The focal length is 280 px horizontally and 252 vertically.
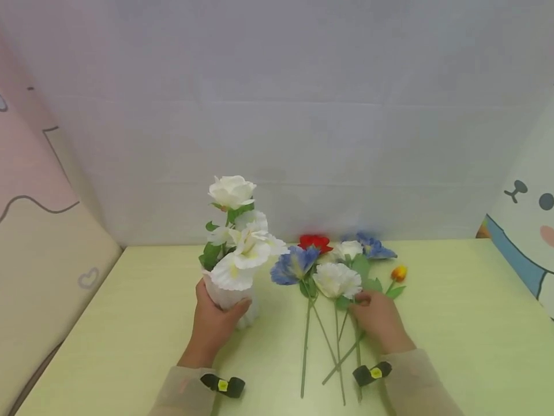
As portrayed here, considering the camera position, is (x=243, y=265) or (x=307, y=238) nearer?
(x=243, y=265)

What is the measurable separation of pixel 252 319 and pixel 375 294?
0.851 feet

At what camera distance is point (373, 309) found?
19.21 inches

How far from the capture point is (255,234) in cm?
41.3

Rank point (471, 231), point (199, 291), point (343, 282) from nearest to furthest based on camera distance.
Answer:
point (199, 291) < point (343, 282) < point (471, 231)

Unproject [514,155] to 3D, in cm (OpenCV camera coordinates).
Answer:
(50.9, -12.4, 53.5)

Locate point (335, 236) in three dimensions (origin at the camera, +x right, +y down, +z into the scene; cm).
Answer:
(15.2, 8.1, 69.6)

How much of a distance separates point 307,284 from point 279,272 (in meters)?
0.08

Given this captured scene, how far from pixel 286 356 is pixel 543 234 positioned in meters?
0.58

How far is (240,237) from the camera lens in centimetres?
42.1

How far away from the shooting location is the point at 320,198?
2.062 feet

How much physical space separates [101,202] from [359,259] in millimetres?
631

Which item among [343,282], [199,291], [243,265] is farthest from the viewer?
[343,282]

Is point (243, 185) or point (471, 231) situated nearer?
point (243, 185)

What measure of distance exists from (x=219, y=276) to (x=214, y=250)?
0.07m

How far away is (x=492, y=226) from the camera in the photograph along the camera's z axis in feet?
2.18

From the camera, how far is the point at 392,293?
1.934 feet

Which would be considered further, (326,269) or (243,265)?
(326,269)

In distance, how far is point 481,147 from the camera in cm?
53.4

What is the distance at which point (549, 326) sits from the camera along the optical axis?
1.622 feet

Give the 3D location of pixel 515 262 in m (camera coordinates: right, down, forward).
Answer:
(0.576, 0.146, 0.604)

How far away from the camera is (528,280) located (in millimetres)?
563

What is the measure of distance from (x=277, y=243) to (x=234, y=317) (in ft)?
0.51
